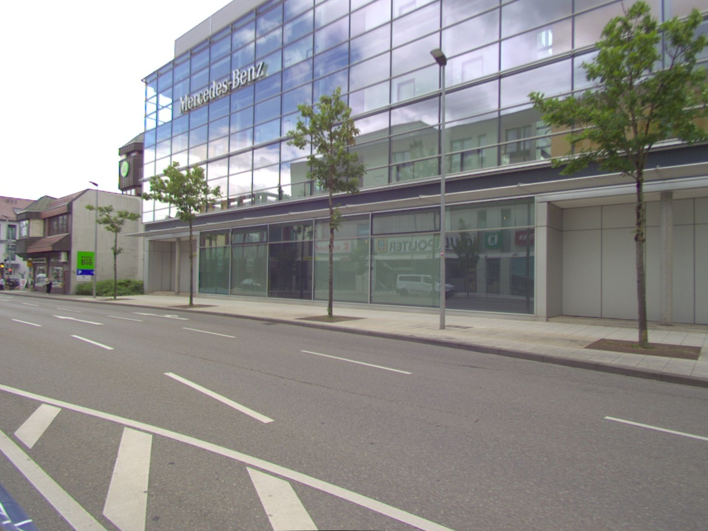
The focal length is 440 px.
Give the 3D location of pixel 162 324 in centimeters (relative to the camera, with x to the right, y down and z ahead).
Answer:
(-630, 187, 1425)

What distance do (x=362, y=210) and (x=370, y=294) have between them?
12.3 ft

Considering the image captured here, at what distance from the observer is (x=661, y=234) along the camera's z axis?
14732 mm

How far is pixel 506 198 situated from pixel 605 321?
17.3 ft

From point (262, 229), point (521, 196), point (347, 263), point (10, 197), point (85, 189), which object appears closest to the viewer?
point (521, 196)

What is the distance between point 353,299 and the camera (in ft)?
67.8

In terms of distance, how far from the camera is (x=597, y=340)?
1058 cm

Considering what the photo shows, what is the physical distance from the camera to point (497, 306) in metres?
16.2

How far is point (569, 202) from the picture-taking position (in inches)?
630

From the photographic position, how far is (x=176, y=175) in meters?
20.9

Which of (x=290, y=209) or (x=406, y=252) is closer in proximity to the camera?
(x=406, y=252)

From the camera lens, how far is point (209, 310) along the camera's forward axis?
18965 mm

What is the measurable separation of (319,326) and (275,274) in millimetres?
10717

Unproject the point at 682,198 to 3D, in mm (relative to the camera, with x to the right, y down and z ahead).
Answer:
(10429, -2086, 14420)

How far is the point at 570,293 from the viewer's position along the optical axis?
1639cm

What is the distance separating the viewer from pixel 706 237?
14018 millimetres

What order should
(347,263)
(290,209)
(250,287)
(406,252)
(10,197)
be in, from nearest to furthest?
(406,252)
(347,263)
(290,209)
(250,287)
(10,197)

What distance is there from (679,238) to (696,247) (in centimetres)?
51

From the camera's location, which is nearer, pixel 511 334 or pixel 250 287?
pixel 511 334

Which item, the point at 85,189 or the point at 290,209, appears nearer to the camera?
the point at 290,209

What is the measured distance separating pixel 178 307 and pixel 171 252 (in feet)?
51.3

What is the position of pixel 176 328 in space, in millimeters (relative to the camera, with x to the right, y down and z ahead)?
(-5380, 1863, 13171)

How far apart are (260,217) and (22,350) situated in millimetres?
14659
